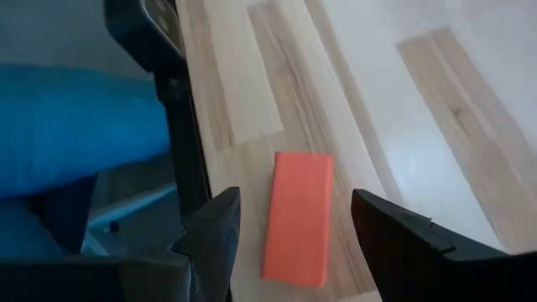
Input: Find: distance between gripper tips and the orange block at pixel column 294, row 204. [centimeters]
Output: My estimate: 2.9 centimeters.
